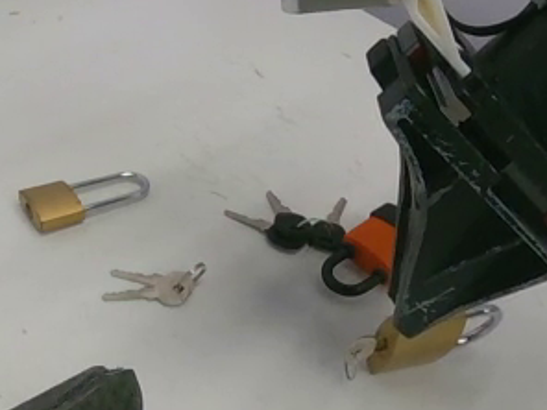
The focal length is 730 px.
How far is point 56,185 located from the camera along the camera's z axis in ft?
1.417

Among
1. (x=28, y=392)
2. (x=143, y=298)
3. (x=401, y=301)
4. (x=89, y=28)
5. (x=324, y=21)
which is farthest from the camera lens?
(x=324, y=21)

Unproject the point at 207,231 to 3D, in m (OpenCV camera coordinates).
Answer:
(-0.038, 0.017, 0.437)

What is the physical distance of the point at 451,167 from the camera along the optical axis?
0.878ft

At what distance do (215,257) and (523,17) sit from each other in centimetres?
22.3

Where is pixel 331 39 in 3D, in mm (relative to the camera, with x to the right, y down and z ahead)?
(51, -139, 638)

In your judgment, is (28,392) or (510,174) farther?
(28,392)

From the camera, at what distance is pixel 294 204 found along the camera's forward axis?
1.534ft

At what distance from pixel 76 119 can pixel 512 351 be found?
1.041ft

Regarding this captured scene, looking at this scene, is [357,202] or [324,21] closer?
[357,202]

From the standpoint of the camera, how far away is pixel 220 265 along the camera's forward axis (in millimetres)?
419

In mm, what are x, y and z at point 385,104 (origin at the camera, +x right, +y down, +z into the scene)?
(40, -35, 261)

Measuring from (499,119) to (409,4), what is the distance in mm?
49

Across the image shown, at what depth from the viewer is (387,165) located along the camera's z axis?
0.513m

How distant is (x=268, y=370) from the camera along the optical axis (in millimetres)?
365

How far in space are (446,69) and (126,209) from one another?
0.808ft

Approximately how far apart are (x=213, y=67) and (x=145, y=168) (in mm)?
136

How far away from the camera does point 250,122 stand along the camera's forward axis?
52.8 cm

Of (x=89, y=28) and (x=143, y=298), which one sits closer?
(x=143, y=298)

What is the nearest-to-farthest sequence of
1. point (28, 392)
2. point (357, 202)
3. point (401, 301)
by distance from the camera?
point (401, 301) → point (28, 392) → point (357, 202)

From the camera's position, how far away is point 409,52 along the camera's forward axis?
0.271 metres

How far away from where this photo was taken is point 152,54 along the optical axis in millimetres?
579

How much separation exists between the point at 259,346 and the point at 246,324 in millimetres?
16
